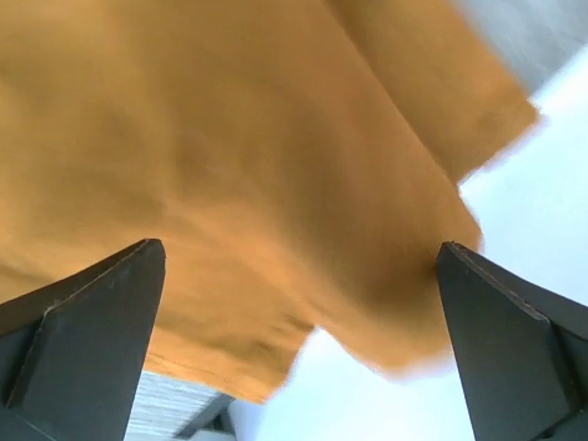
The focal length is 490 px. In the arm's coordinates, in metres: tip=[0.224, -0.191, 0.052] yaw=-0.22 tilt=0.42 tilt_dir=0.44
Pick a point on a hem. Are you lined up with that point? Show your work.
Hem: at (216, 145)
Going straight down, the gripper lands at: (291, 240)
Offset right in the picture ≈ -0.017 m
Offset up in the picture ≈ 0.027 m
Picture right, in the arm's axes = (cos(yaw), sin(yaw)) = (cos(-0.22), sin(-0.22)) = (0.976, -0.218)
Picture up, in the arm's axes = (-sin(yaw), cos(yaw)) = (0.218, 0.976)
Move = offset right × picture right + offset up × picture up = -0.017 × (0.976, -0.218) + 0.027 × (0.218, 0.976) = (-0.011, 0.030) m
New position = tip + move = (0.224, -0.191) + (-0.011, 0.030) = (0.213, -0.161) m
Distance to move = √((-0.011)² + 0.030²) = 0.032 m
Lined up (within 0.02 m)? 0.032 ≥ 0.02, so no
